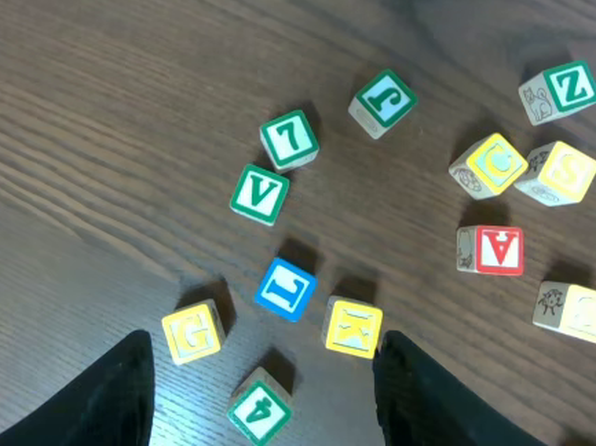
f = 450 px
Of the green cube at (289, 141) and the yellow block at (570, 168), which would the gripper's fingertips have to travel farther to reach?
yellow block
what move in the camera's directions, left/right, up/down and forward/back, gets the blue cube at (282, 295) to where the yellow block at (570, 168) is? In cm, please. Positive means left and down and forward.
(-18.1, -7.8, 0.5)
